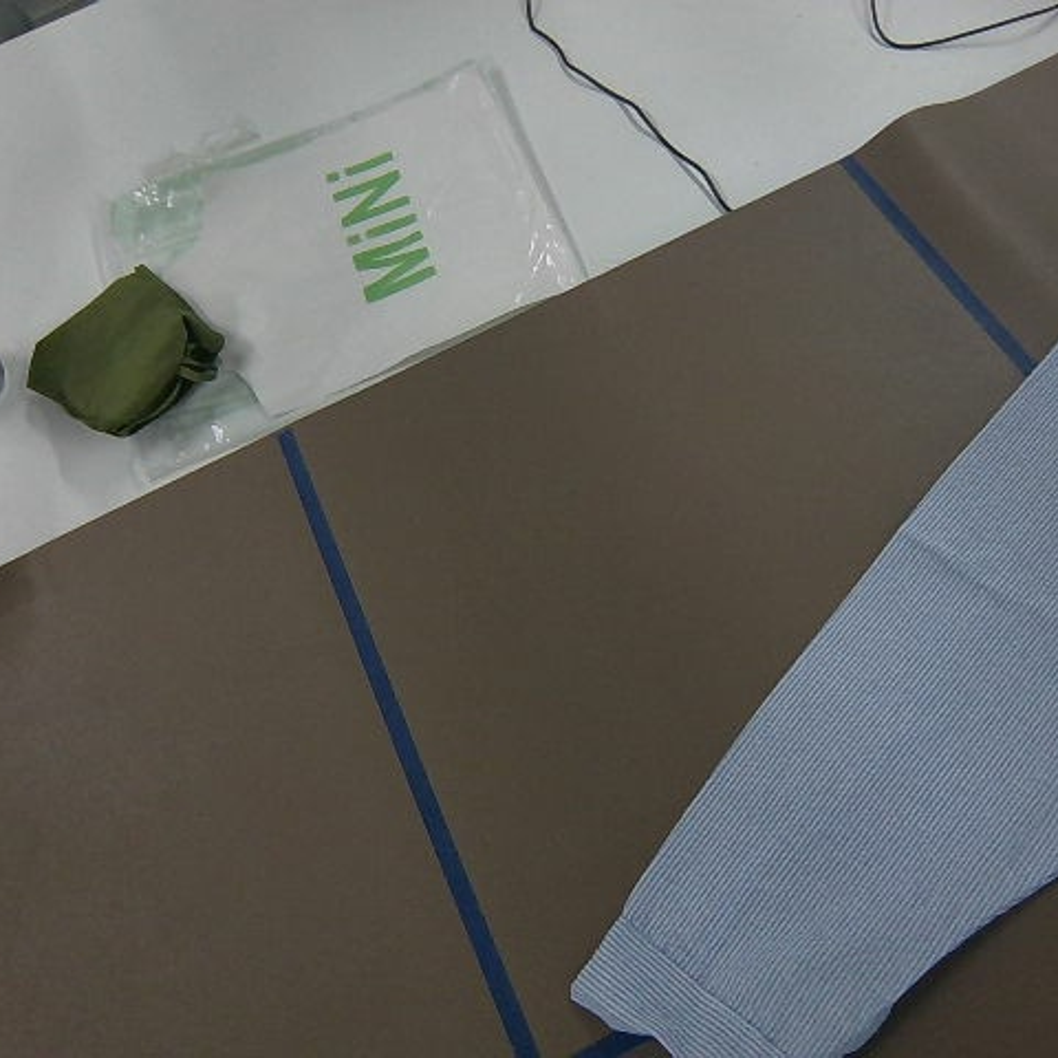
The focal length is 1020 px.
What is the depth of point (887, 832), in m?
0.48
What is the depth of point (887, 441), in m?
0.58
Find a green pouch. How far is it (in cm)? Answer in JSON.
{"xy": [137, 347], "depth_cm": 75.3}
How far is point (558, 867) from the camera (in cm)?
49.5
